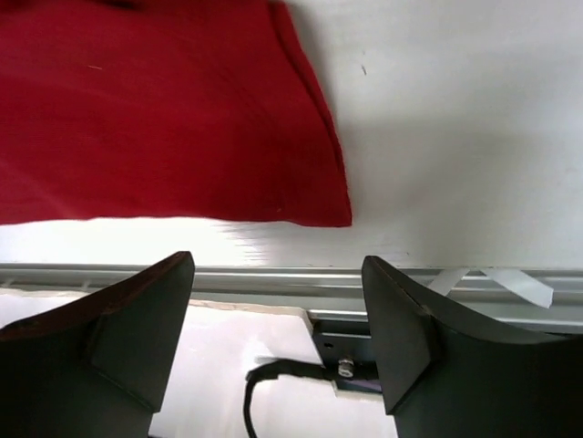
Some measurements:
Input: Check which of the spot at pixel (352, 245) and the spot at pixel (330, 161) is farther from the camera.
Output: The spot at pixel (352, 245) is farther.
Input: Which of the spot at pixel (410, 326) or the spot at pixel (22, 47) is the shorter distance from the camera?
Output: The spot at pixel (410, 326) is nearer.
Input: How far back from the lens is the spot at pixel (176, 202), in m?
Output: The camera is 0.160 m from the spot at pixel (176, 202).
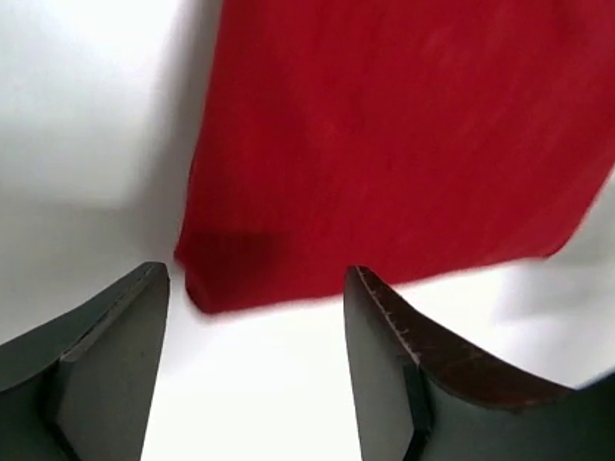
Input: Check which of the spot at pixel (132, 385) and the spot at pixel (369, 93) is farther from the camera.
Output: The spot at pixel (369, 93) is farther.
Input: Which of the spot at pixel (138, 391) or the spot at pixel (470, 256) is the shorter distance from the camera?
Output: The spot at pixel (138, 391) is nearer.
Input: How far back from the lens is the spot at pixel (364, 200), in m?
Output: The camera is 0.227 m from the spot at pixel (364, 200).
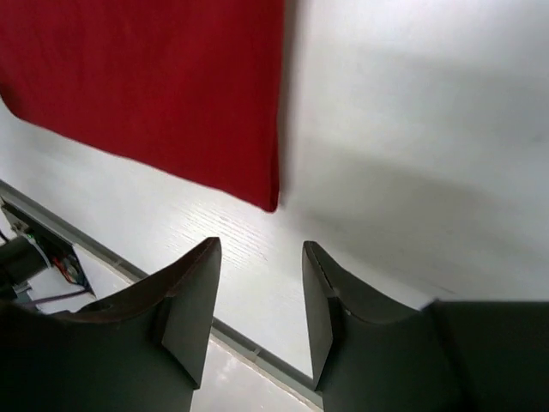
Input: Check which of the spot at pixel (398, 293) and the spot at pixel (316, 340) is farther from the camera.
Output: The spot at pixel (398, 293) is farther.
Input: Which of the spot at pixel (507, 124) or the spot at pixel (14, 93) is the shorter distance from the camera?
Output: The spot at pixel (507, 124) is nearer.
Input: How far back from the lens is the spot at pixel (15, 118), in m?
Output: The camera is 0.342 m from the spot at pixel (15, 118).
